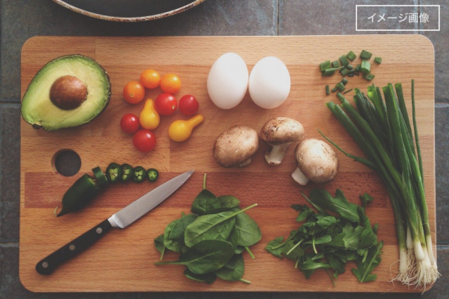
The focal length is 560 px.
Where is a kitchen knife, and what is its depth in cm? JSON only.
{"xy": [112, 222], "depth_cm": 59.5}
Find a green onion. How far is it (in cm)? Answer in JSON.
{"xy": [394, 171], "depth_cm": 58.4}
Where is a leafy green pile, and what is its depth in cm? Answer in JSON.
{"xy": [331, 237], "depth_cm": 58.8}
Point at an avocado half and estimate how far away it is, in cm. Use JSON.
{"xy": [66, 93], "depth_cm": 54.3}
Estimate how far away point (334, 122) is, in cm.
60.5
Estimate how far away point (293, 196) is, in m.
0.606
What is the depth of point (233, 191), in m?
0.607
